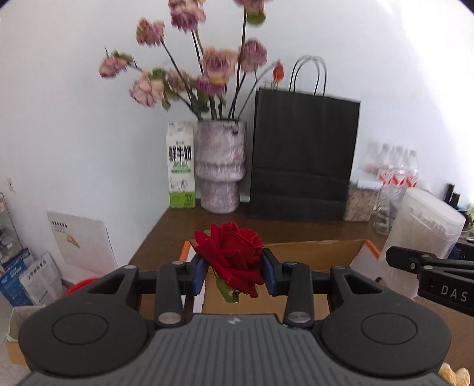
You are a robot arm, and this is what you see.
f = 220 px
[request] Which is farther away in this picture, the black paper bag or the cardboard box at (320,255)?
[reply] The black paper bag.
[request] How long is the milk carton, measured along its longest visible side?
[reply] Around 237 mm.
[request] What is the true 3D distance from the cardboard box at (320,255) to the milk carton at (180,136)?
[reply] Around 428 mm.
